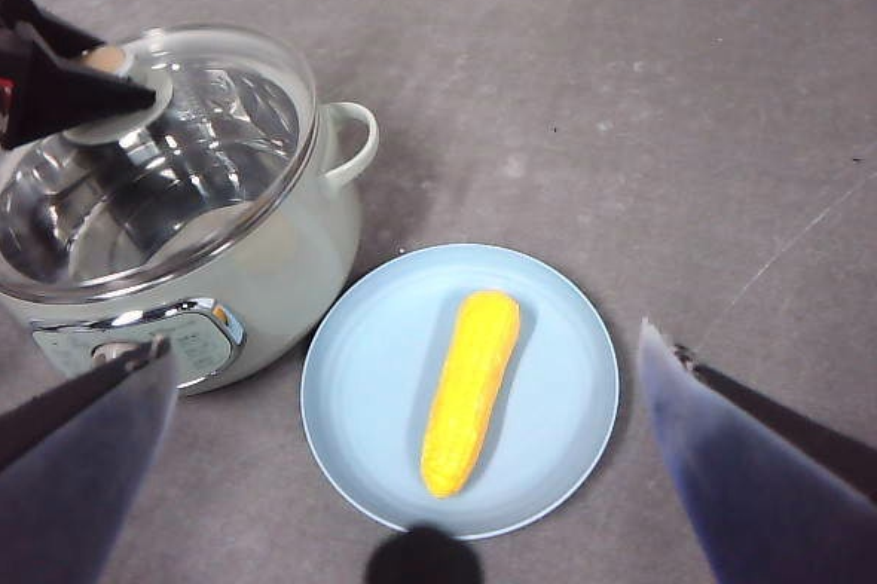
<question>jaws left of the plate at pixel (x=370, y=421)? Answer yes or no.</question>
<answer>No.</answer>
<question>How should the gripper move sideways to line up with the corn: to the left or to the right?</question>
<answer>right</answer>
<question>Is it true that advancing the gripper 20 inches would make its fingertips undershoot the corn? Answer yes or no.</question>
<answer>No.</answer>
